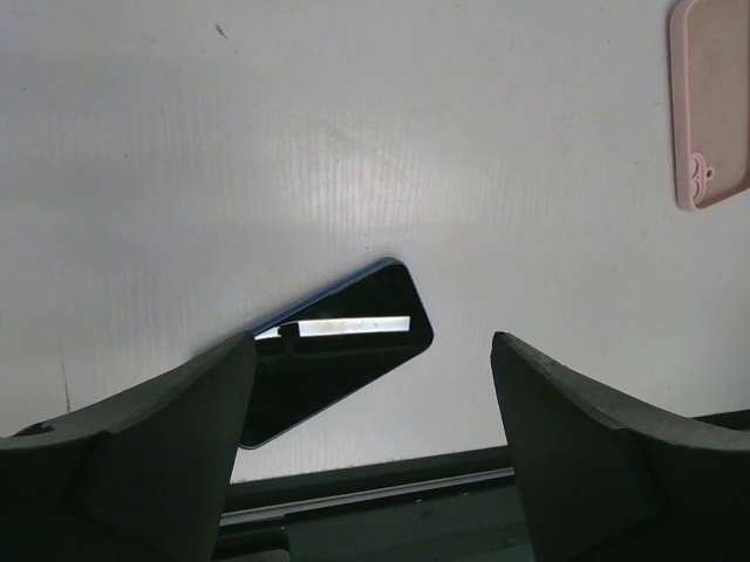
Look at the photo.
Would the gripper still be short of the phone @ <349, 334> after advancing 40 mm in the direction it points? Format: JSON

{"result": true}

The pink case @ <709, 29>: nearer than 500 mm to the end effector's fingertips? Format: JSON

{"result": true}

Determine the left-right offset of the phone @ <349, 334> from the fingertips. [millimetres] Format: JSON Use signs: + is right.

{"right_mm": -16}

